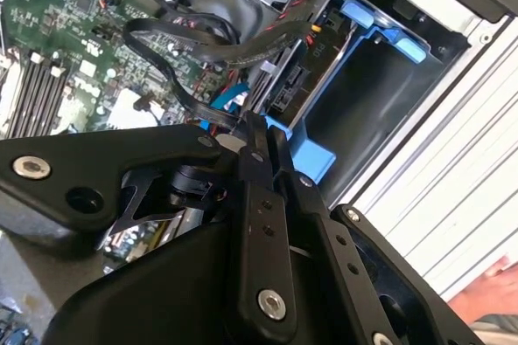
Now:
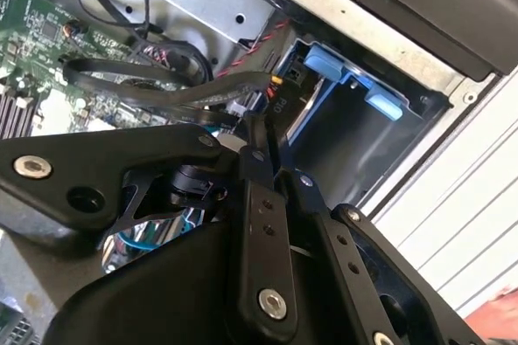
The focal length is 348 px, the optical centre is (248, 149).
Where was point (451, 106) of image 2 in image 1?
[470, 46]
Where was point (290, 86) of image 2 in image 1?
[328, 32]
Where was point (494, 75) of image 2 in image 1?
[507, 17]
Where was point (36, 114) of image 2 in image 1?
[67, 85]
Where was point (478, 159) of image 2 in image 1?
[482, 127]
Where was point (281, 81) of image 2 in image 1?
[319, 29]
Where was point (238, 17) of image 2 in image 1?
out of view
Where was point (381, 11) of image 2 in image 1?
out of view
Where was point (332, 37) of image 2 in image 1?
out of view
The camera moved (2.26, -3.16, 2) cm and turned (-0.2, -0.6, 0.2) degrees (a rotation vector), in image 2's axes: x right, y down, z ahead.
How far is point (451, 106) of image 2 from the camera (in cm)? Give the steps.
Match in image 1: (470, 46)
Lens distortion: small
Without the rotation = (470, 46) rotated by (0.2, 0.6, -0.2) degrees = (475, 43)
Shift in y = 43 − 106 = -63 px
Pixels from centre = 43 − 149 = -106 px
Depth = (focal length × move down − pixels from centre × move ahead) / shift = (348 × (-3.16) − (-106) × 2) / (-63) = (-1099.68 − (-212)) / (-63) = -887.68 / (-63) = 14.1 cm
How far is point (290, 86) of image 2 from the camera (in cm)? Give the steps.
Match in image 1: (328, 32)
Lens distortion: small
Without the rotation = (328, 32) rotated by (0.2, 0.6, -0.2) degrees = (332, 30)
Shift in y = 30 − 86 = -56 px
Pixels from centre = 30 − 149 = -119 px
Depth = (focal length × move down − pixels from centre × move ahead) / shift = (348 × (-3.16) − (-119) × 2) / (-56) = (-1099.68 − (-238)) / (-56) = -861.68 / (-56) = 15.4 cm
